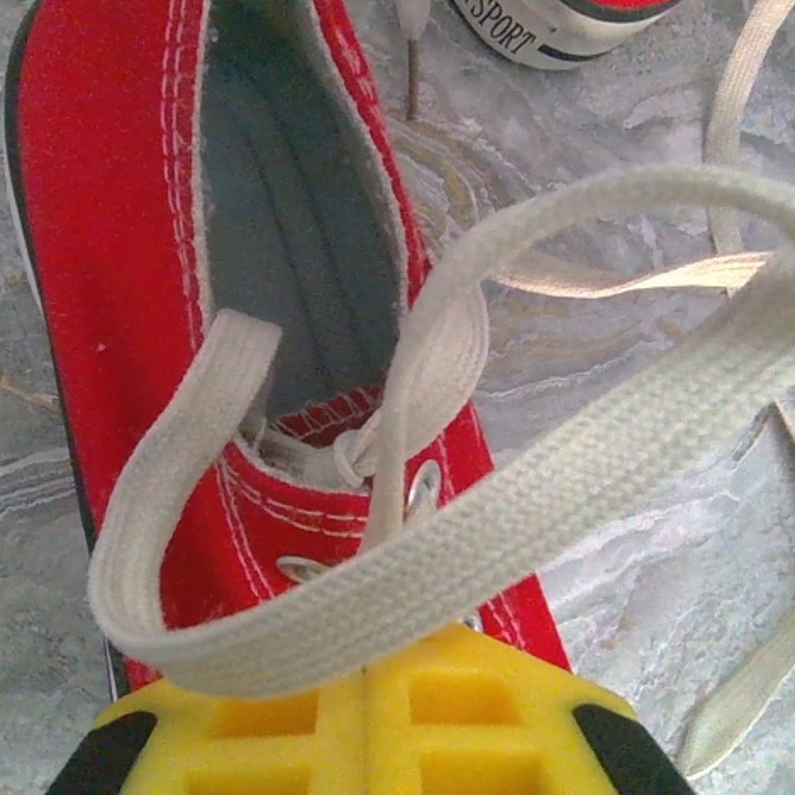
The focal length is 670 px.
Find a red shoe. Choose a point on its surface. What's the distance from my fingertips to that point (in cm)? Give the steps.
Where the fingertips would meet: pixel (356, 639), depth ≈ 9.3 cm
Red shoe: pixel (156, 211), depth ≈ 8.9 cm
Forward = object depth − fingertip depth = 8.9 − 9.3 = -0.4 cm
Right of the fingertips ≈ -2.7 cm
Down from the fingertips ≈ -5.9 cm
Distance = √(forward² + right² + down²) = √((-0.4)² + (-2.7)² + (-5.9)²) = 6.5 cm
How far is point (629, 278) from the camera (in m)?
0.193
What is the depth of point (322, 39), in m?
0.095
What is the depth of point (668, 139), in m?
0.208
